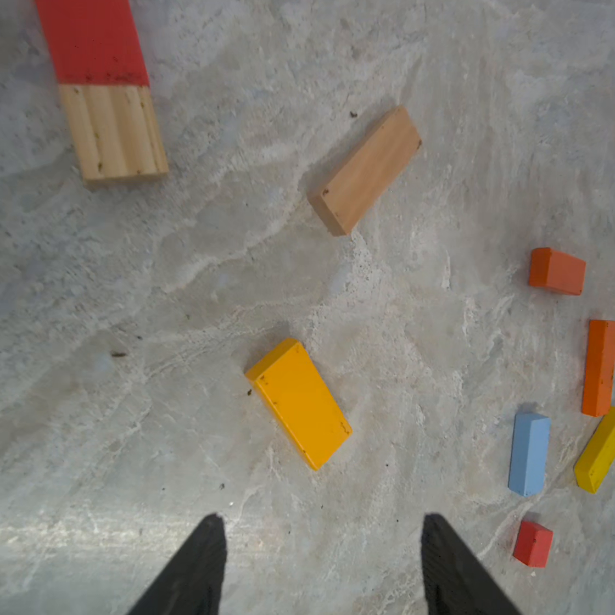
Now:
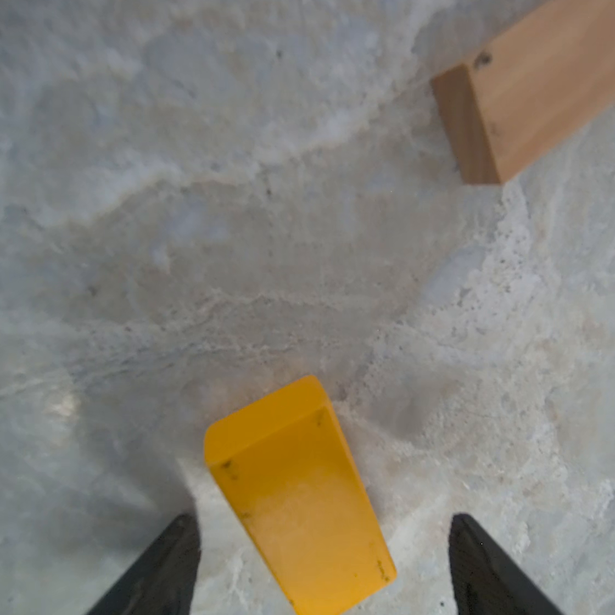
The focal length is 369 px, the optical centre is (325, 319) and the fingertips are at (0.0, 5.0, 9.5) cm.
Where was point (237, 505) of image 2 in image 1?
[270, 398]
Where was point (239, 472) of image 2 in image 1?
[268, 380]
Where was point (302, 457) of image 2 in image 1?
[296, 370]
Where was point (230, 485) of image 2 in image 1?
[265, 387]
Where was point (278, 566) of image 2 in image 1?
[292, 430]
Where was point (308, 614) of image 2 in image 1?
[312, 458]
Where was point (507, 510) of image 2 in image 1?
[405, 398]
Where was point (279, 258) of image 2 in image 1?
[262, 286]
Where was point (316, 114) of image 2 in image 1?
[265, 223]
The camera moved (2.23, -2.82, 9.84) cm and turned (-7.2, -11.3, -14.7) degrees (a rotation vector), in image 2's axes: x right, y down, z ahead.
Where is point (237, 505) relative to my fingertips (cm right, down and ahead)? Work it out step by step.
In image 1: (270, 398)
Lens distortion: small
Without the rotation = (270, 398) rotated by (7.2, 11.3, 14.7) degrees = (331, 343)
Parallax in y = 343 - 505 = -162 px
Pixels from centre = 343 - 319 = 24 px
Depth = (focal length · move down - pixels from centre · move ahead) / parallax = (369 · (-2.82) - 24 · 9.84) / (-162) = (-1040.58 - 236.16) / (-162) = -1276.74 / (-162) = 7.9 cm
Right of the camera ≈ -1.9 cm
Down from the camera ≈ 3.7 cm
From the fingertips = (right, down, depth) - fingertips = (-1.9, 3.7, 7.9) - (0.0, 5.0, 9.5) = (-1.9, -1.3, -1.6) cm
Would closing now pinch that exact spot? no
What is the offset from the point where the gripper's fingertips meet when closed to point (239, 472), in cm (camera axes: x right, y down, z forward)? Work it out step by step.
In image 1: (268, 380)
Lens distortion: small
Without the rotation = (268, 380) rotated by (7.2, 11.3, 14.7) degrees = (333, 326)
Parallax in y = 326 - 472 = -146 px
Pixels from centre = 326 - 319 = 7 px
Depth = (focal length · move down - pixels from centre · move ahead) / parallax = (369 · (-2.82) - 7 · 9.84) / (-146) = (-1040.58 - 68.88) / (-146) = -1109.46 / (-146) = 7.6 cm
Right of the camera ≈ -1.8 cm
Down from the camera ≈ 2.9 cm
From the fingertips = (right, down, depth) - fingertips = (-1.8, 2.9, 7.6) - (0.0, 5.0, 9.5) = (-1.8, -2.1, -1.9) cm
Would closing now pinch that exact spot? no
